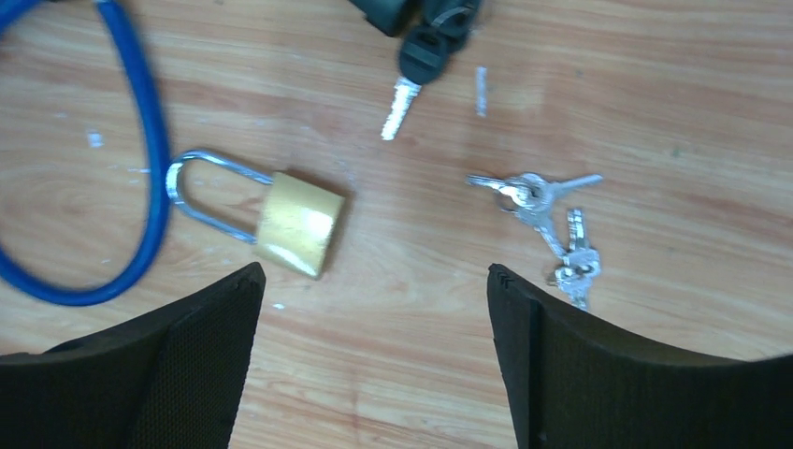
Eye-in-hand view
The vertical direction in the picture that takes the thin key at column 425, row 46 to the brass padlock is down.
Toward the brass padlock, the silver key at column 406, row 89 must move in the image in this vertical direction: down.
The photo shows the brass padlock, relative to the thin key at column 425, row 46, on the left.
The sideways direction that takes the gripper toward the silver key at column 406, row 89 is right.
